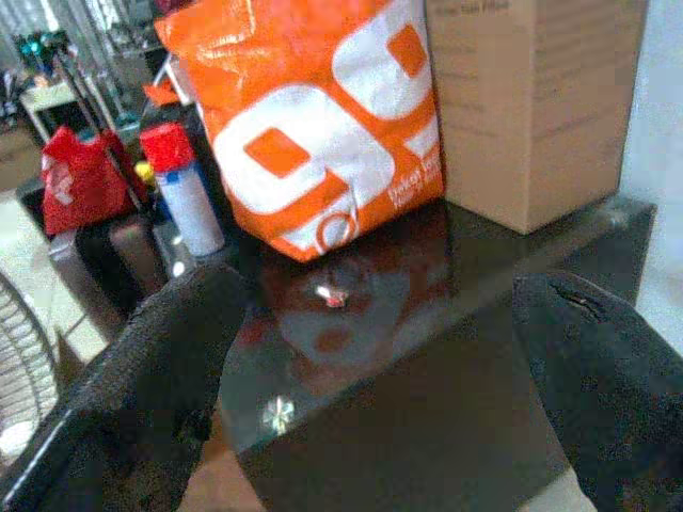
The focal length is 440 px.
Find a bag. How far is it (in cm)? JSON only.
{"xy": [314, 91], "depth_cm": 47.4}
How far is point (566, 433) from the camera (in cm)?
8.1
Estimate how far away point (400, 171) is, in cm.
56.9
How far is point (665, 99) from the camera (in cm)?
49.5
